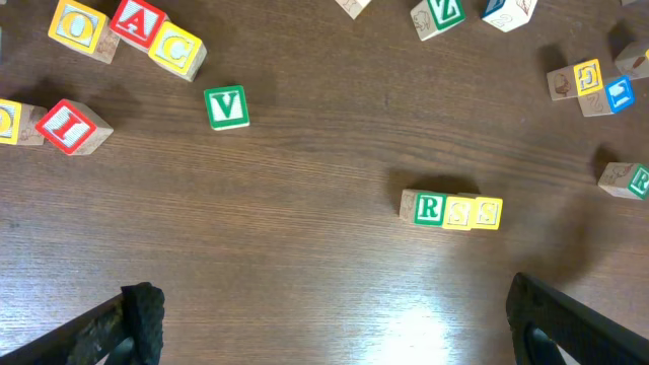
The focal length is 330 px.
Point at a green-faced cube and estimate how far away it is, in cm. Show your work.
Position in the image: (226, 97)
Edges: (223, 88), (230, 128)
Size in the image = √((230 − 223)² + (128 − 88)²) = 41 px
Actual size ≈ 3.1 cm
Depth = focal length × actual size / size in the image = 330 × 3.1 / 41 = 25.0 cm
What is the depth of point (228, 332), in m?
0.307
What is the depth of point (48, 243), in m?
0.269
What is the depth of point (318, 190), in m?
0.311
